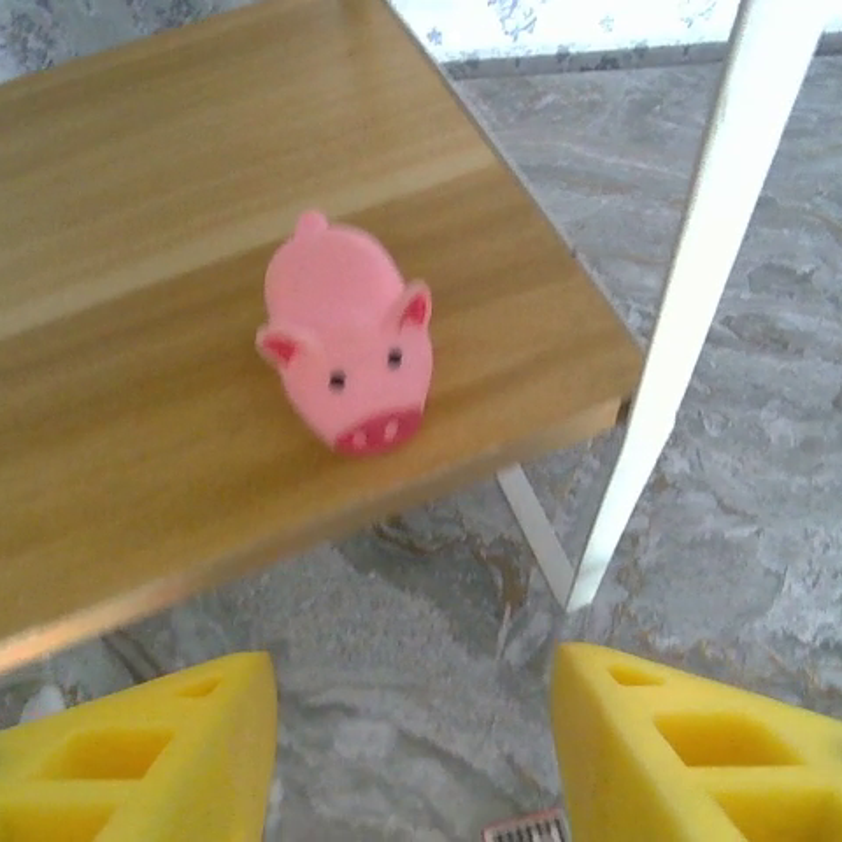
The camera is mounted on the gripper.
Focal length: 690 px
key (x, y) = no key in view
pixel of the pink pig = [346, 360]
